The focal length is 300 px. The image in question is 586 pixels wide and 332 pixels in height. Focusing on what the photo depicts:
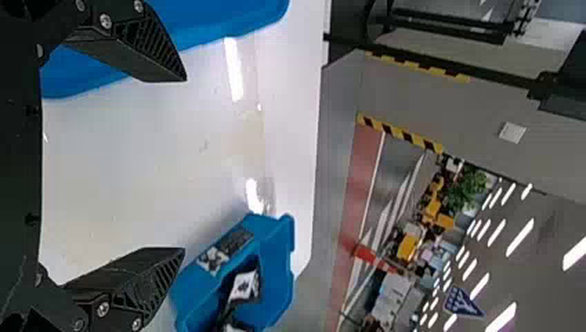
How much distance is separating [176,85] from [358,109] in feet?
8.352

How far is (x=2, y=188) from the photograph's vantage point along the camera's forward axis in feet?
0.268

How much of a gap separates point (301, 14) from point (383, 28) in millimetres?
2379

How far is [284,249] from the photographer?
56.5cm

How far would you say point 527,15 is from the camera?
28.925 ft

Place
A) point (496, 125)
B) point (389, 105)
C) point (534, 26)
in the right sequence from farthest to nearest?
point (534, 26)
point (389, 105)
point (496, 125)

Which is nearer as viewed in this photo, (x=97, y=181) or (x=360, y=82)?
(x=97, y=181)

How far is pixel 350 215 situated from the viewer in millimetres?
4134

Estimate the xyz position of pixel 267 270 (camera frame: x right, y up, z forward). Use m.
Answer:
(-0.055, -0.224, 0.633)

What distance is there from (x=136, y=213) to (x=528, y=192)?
9.315m

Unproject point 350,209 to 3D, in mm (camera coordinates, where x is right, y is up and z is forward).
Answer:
(766, -601, 4026)

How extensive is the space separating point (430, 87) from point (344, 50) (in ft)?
2.319

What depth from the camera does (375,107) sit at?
2.604 m

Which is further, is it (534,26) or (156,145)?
(534,26)

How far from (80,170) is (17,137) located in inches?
8.88

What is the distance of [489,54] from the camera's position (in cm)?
216.8

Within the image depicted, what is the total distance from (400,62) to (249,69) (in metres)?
2.169

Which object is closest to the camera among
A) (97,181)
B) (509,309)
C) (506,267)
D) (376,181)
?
(97,181)

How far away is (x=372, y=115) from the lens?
8.728 feet

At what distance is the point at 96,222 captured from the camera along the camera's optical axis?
0.309 m

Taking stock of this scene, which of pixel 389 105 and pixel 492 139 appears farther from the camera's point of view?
pixel 389 105

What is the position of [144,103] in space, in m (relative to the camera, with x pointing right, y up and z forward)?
(-0.149, 0.062, 0.298)

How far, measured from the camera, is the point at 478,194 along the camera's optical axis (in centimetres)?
1024.9
